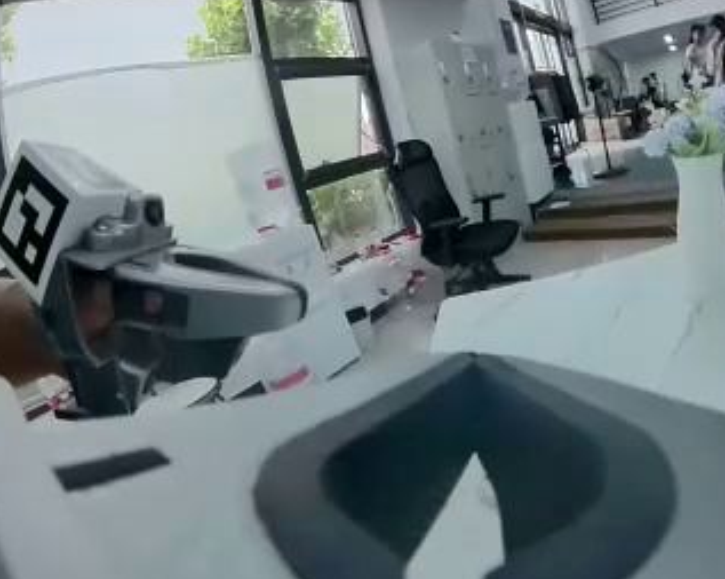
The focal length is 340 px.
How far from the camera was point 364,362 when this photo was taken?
2.147 metres

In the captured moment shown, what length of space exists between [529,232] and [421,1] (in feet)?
8.069

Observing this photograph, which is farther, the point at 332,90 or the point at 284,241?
the point at 332,90

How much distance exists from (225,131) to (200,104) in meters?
0.247

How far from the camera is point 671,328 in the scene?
37.1cm

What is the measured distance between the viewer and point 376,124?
2.814 meters

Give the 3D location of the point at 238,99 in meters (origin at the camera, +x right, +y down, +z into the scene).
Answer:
(-0.929, -1.233, 2.213)

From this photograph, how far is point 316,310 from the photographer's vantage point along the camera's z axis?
2.014m

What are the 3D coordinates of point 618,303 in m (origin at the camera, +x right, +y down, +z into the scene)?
(0.415, 0.048, 0.478)

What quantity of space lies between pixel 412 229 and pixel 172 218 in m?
1.803

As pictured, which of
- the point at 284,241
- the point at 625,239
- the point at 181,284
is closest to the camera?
the point at 181,284

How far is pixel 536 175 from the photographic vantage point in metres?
2.951

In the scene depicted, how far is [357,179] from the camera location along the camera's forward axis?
2876mm

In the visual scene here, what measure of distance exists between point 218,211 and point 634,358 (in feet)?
7.939

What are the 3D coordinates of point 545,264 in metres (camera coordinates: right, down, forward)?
(1.337, -0.135, 2.331)

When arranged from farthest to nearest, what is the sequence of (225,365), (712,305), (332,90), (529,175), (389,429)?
(529,175)
(332,90)
(712,305)
(225,365)
(389,429)

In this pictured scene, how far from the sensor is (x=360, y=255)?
8.814 feet

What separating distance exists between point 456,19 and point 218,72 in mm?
2379

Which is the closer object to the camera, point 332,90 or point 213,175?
point 213,175

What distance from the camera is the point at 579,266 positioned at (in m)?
2.096

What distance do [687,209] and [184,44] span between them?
276.7cm

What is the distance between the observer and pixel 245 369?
187.0 cm

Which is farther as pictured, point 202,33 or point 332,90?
point 332,90
